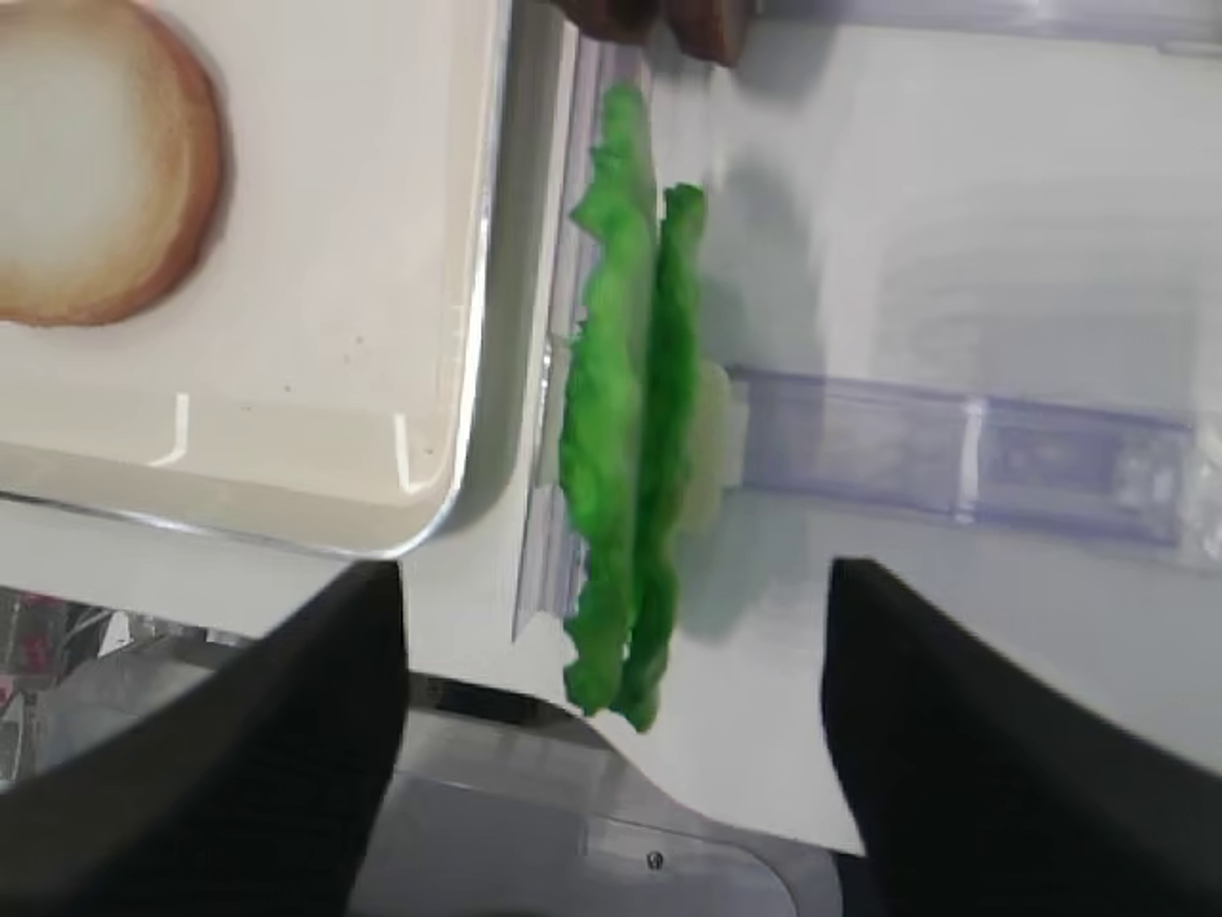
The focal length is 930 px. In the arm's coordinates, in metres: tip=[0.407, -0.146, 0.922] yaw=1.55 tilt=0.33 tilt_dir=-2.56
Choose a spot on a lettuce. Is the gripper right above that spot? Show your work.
Lettuce: pixel (631, 411)
Where the gripper would land: (644, 570)
Offset right in the picture ≈ -0.002 m
Offset up in the picture ≈ 0.026 m
Picture right, in the arm's axes = (cos(yaw), sin(yaw)) = (cos(1.55), sin(1.55)) = (0.021, 1.000)
Picture up, in the arm's axes = (-sin(yaw), cos(yaw)) = (-1.000, 0.021)
Move = offset right × picture right + offset up × picture up = -0.002 × (0.021, 1.000) + 0.026 × (-1.000, 0.021) = (-0.026, -0.001) m
New position = tip + move = (0.407, -0.146) + (-0.026, -0.001) = (0.381, -0.147) m
Length of the move = √((-0.026)² + (-0.001)²) = 0.026 m
Lined up (within 0.02 m)? 0.026 ≥ 0.02, so no
